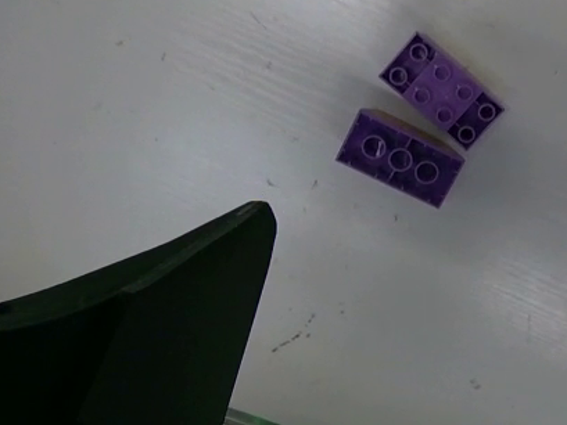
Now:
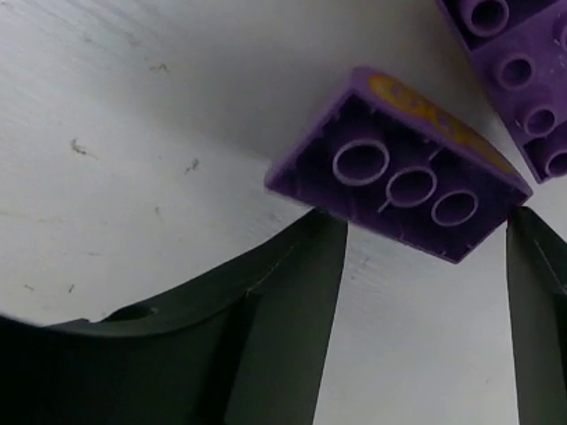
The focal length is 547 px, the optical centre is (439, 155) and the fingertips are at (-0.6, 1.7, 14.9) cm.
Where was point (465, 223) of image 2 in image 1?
[435, 182]
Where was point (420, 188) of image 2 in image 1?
[401, 159]
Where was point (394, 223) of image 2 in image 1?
[398, 182]
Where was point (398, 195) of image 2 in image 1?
[395, 165]
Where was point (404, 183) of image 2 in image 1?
[396, 158]
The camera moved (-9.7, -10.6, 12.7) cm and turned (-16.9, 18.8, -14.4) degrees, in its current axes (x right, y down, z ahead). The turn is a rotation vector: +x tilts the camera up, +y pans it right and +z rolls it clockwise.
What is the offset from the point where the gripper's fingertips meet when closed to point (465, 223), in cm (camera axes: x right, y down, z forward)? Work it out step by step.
In image 1: (435, 182)
Lens distortion: small
Without the rotation = (435, 182) rotated by (16.9, -18.8, 14.4) degrees = (260, -12)
Shift in y = -12 - 223 = -235 px
Pixels from centre = -12 - 155 = -167 px
Depth = (focal length * move down - pixels from centre * move ahead) / shift = (547 * (-10.6) - (-167) * 12.7) / (-235) = (-5798.2 - (-2120.9)) / (-235) = -3677.3 / (-235) = 15.6 cm
Right of the camera = (x - centre x) * depth / focal length = (465 - 439) * 15.6 / 547 = 0.7 cm
Down from the camera = (y - centre y) * depth / focal length = (223 - 155) * 15.6 / 547 = 1.9 cm
From the fingertips = (right, down, depth) - fingertips = (0.7, 1.9, 15.6) - (-0.6, 1.7, 14.9) = (1.3, 0.2, 0.7) cm
Between the fingers? yes
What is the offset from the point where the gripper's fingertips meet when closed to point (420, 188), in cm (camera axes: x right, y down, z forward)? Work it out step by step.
In image 1: (401, 159)
Lens distortion: small
Without the rotation = (401, 159) rotated by (16.9, -18.8, 14.4) degrees = (226, -49)
Shift in y = -49 - 188 = -237 px
Pixels from centre = -49 - 155 = -204 px
Depth = (focal length * move down - pixels from centre * move ahead) / shift = (547 * (-10.6) - (-204) * 12.7) / (-237) = (-5798.2 - (-2590.8)) / (-237) = -3207.4 / (-237) = 13.5 cm
Right of the camera = (x - centre x) * depth / focal length = (420 - 439) * 13.5 / 547 = -0.5 cm
Down from the camera = (y - centre y) * depth / focal length = (188 - 155) * 13.5 / 547 = 0.8 cm
From the fingertips = (right, down, depth) - fingertips = (-0.5, 0.8, 13.5) - (-0.6, 1.7, 14.9) = (0.1, -0.9, -1.4) cm
Between the fingers? maybe
